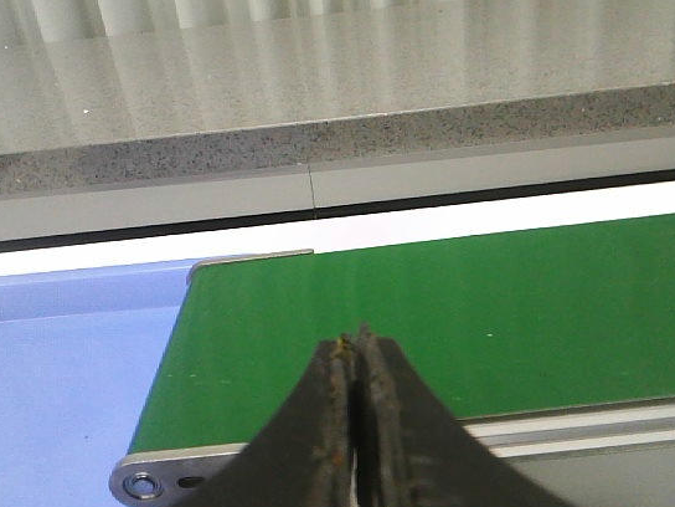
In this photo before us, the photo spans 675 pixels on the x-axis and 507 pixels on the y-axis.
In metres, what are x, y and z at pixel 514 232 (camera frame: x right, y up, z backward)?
(0.108, 0.013, -0.370)

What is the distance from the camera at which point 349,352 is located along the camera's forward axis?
0.117m

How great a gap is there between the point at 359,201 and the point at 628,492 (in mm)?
351

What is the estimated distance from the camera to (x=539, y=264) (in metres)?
0.337

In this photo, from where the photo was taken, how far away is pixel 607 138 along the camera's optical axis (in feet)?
1.795

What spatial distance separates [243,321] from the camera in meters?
0.325

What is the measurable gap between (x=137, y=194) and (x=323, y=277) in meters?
0.281

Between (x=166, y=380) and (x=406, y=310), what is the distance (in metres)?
0.122

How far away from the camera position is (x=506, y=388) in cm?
25.8

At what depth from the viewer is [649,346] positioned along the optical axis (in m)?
0.271

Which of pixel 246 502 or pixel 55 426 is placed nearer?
pixel 246 502

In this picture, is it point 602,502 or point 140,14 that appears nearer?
point 602,502

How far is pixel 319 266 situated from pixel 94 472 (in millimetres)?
164

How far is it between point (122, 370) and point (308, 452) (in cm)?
35.8

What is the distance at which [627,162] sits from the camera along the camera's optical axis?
561mm

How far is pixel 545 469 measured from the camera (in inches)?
10.62

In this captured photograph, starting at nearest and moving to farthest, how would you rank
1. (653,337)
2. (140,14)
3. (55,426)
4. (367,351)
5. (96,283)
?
1. (367,351)
2. (653,337)
3. (55,426)
4. (96,283)
5. (140,14)

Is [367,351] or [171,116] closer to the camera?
[367,351]

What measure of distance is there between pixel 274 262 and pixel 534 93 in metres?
0.300

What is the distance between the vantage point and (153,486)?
0.249 meters

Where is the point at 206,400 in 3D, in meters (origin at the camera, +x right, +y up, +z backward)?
(-0.058, -0.065, -0.275)

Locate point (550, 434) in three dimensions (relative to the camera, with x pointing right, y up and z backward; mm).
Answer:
(84, -71, -242)

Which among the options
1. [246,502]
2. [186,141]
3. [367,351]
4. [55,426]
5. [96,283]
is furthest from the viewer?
[186,141]
